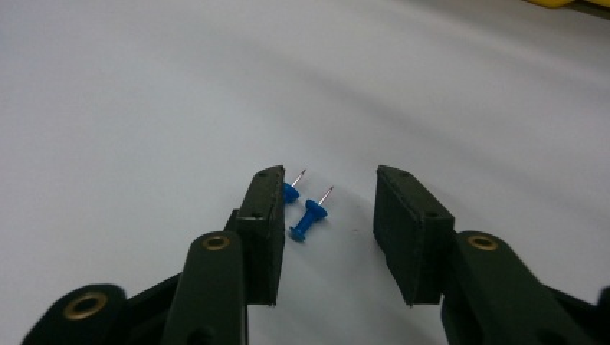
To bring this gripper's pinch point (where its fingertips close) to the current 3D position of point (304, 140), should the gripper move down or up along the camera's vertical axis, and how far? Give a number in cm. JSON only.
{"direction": "up", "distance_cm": 2.0}

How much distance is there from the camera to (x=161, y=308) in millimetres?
62

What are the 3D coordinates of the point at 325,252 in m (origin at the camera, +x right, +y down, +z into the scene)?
(0.008, 0.028, 0.110)

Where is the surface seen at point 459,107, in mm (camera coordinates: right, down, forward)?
(71, -30, 141)

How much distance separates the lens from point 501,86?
5.77 inches

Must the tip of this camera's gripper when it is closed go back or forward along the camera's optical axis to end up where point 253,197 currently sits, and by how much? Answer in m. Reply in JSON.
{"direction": "back", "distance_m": 0.034}

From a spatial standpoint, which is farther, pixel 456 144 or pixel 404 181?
pixel 456 144

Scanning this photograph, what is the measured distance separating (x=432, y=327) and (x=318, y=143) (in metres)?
0.079

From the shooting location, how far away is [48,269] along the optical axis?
11.1 centimetres

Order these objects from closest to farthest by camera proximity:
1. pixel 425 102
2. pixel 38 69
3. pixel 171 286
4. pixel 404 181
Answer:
pixel 171 286 < pixel 404 181 < pixel 425 102 < pixel 38 69

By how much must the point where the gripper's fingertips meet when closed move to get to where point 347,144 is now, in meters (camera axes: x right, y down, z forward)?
(0.010, -0.018, 0.021)

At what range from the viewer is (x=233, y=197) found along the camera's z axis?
122mm

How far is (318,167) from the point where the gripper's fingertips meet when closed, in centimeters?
1.8

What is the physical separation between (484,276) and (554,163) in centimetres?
10.0

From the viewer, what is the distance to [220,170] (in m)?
0.129

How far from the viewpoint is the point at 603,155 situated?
0.126 m

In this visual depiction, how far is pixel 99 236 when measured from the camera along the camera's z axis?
0.116 m

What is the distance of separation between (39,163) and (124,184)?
42 millimetres

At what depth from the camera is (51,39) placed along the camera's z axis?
0.580 feet

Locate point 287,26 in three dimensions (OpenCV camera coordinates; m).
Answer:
(-0.010, -0.082, 0.175)

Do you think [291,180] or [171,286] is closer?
[171,286]

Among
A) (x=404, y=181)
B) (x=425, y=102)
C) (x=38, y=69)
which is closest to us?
(x=404, y=181)

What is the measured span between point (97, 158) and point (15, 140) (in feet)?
0.141

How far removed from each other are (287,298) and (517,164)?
0.104 meters

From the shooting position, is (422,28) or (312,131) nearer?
(312,131)

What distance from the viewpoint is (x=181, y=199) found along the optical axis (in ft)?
0.403

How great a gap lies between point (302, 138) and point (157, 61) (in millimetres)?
93
